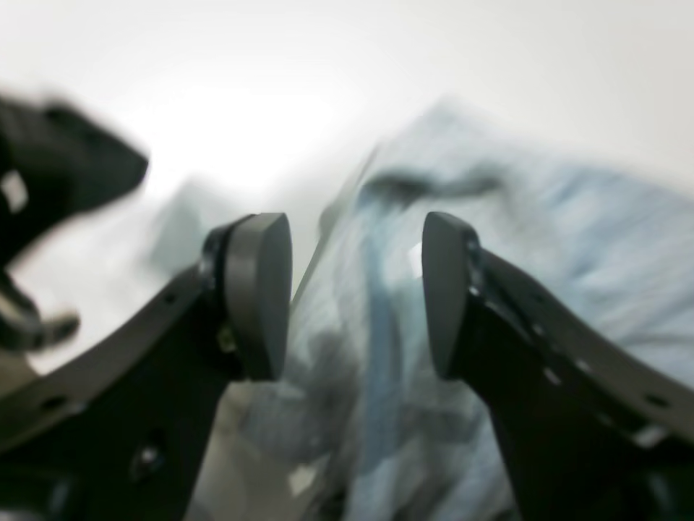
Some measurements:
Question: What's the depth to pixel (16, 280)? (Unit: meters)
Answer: 0.211m

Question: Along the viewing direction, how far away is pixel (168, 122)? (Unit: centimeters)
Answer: 20.5cm

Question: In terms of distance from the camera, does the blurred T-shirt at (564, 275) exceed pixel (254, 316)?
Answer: yep

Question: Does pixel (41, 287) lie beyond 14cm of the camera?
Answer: yep

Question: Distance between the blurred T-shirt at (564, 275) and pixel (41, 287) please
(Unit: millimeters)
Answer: 261mm

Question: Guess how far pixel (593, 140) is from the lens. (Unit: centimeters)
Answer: 18.2cm

